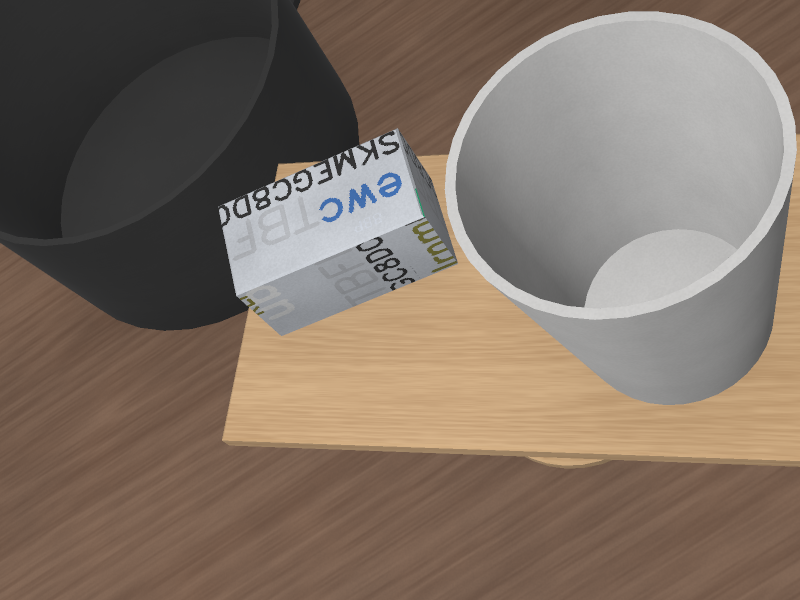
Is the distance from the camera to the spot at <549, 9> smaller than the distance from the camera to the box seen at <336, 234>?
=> no
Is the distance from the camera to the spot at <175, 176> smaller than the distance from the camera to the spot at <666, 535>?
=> no
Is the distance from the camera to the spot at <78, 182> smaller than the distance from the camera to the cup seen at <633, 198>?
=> no
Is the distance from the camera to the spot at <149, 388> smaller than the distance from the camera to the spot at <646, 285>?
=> no
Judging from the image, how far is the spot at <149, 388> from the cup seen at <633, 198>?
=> approx 10.4 inches
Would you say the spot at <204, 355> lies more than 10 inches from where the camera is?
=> yes
